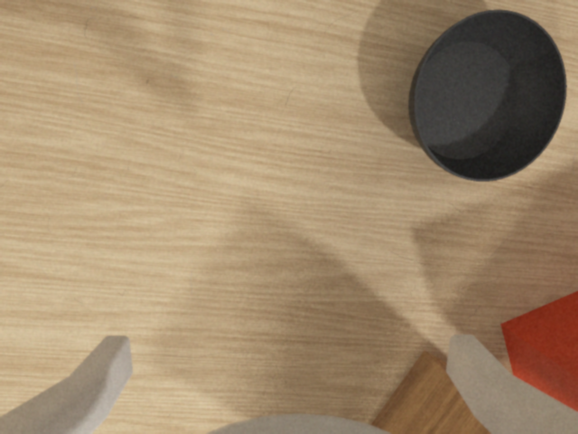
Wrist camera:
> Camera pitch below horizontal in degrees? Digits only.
75
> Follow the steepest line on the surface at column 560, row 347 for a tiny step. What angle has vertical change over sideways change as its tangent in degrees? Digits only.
90
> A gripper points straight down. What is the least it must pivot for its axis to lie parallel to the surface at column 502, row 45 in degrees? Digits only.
30
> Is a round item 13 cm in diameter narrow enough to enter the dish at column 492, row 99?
No
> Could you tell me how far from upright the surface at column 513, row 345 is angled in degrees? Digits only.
0
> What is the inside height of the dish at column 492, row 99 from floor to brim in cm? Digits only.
3
